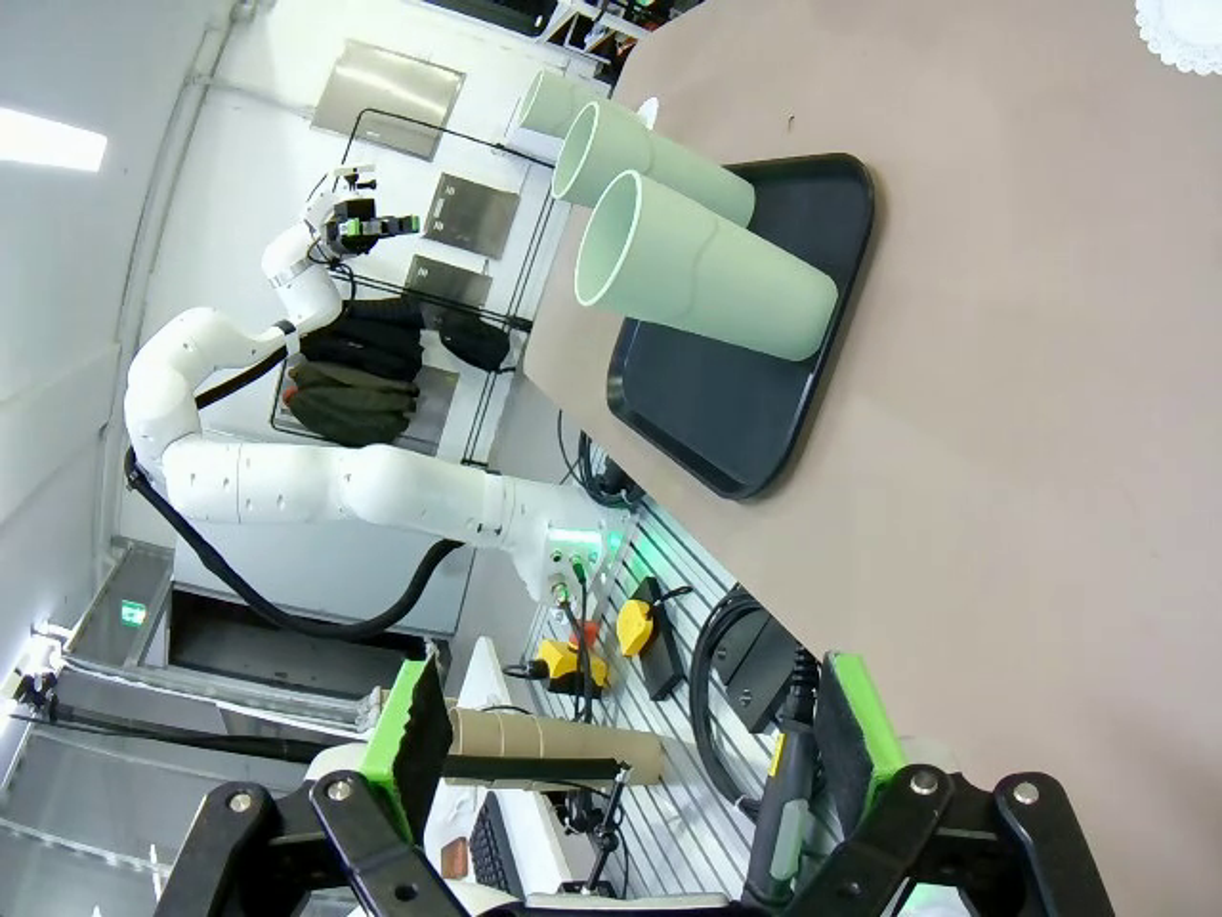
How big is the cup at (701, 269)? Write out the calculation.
Real size ≈ 16.8 cm
Edge pixels: (587, 231), (831, 313)
Size in the image = sqrt((831 - 587)^2 + (313 - 231)^2) = 257 px
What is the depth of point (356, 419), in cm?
398.1
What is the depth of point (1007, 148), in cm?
31.7
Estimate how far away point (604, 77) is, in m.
3.74
